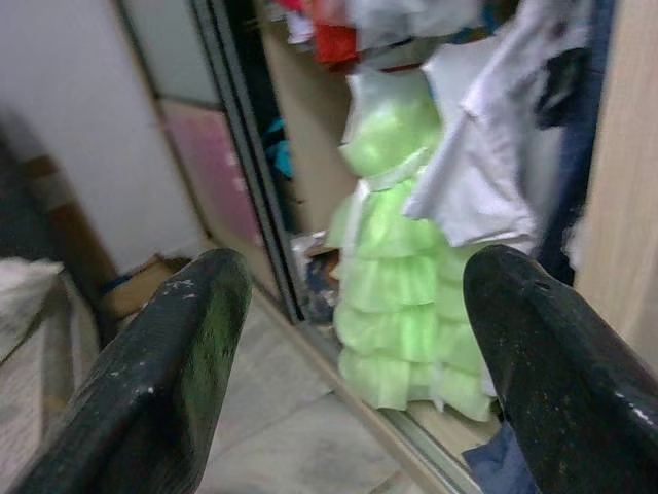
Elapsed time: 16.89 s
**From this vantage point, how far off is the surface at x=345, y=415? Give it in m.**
0.98 metres

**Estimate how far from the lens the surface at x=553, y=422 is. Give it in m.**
0.07 metres

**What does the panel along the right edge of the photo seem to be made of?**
It seems to be made of light-coloured wood or a wood-look board.

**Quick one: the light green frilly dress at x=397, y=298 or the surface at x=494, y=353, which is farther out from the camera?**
the light green frilly dress at x=397, y=298

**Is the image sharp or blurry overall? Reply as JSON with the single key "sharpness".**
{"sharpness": "blurry"}

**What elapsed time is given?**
The elapsed time given is 16.89 s.

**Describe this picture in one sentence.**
Two dark gripper fingers reach toward an open wardrobe with clothes hanging in it, including a light green frilly dress and some white garments.

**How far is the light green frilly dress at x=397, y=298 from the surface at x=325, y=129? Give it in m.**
0.44 metres

